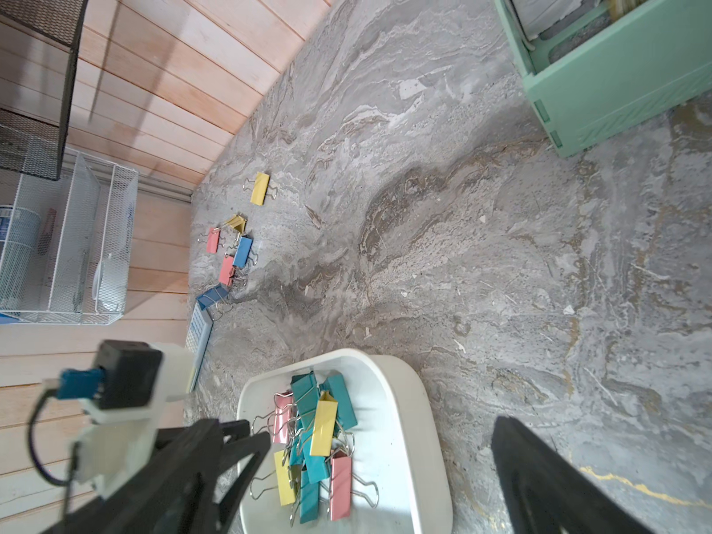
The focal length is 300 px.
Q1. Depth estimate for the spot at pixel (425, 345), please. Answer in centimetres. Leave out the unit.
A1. 27.1

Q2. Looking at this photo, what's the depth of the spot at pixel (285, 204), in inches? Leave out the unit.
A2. 18.6

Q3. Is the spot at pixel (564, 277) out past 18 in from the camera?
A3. No.

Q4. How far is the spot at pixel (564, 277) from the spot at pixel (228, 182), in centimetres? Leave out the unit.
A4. 64.6

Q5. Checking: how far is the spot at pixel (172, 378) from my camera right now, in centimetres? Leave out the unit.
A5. 19.8

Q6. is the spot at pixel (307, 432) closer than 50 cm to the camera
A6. Yes.

